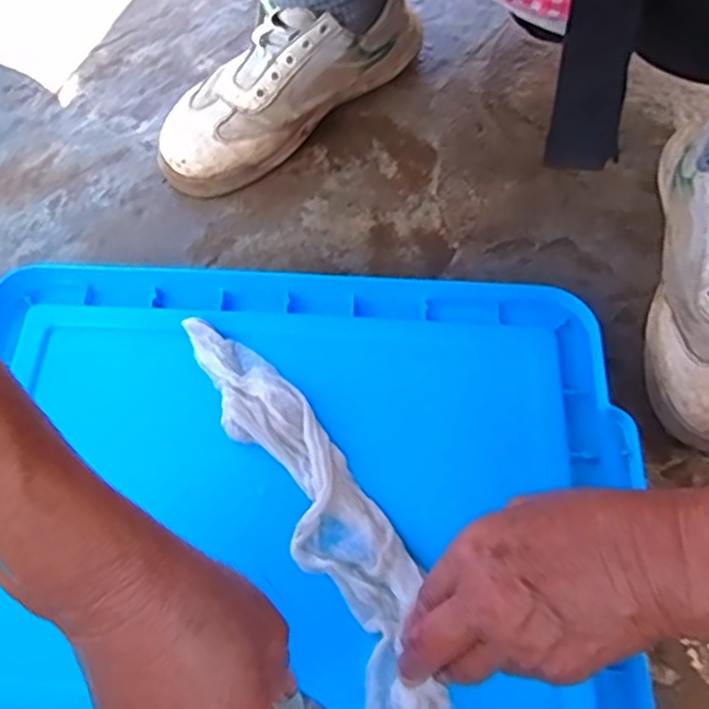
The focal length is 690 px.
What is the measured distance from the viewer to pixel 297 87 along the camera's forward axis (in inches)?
19.96

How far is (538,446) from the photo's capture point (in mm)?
433

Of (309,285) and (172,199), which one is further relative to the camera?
(172,199)

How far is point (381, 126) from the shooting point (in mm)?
568

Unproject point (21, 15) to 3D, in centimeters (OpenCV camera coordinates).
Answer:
(-32.1, -32.6, 63.9)

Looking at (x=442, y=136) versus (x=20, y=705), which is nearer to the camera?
(x=20, y=705)

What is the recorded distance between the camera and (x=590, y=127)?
0.370 metres

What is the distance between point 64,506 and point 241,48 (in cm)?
50.7

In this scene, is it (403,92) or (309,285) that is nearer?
(309,285)

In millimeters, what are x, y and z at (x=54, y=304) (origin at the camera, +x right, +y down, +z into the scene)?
(-209, -35, 467)

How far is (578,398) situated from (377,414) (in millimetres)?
124

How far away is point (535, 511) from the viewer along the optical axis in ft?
1.030

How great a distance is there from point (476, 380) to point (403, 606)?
0.152m

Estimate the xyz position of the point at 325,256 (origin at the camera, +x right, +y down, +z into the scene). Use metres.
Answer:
(-0.022, -0.072, 0.510)

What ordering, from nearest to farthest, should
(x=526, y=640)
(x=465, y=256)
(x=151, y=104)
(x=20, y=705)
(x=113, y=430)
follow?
(x=526, y=640), (x=20, y=705), (x=113, y=430), (x=465, y=256), (x=151, y=104)

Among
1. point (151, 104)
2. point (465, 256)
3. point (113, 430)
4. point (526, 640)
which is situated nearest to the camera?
point (526, 640)

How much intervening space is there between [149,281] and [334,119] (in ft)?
0.692

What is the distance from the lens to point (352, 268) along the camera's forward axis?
0.507m

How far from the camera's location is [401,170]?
546 mm

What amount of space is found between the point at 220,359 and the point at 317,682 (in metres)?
0.197

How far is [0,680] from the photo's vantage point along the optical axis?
355 millimetres

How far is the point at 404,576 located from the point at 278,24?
1.242 feet

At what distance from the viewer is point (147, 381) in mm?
445
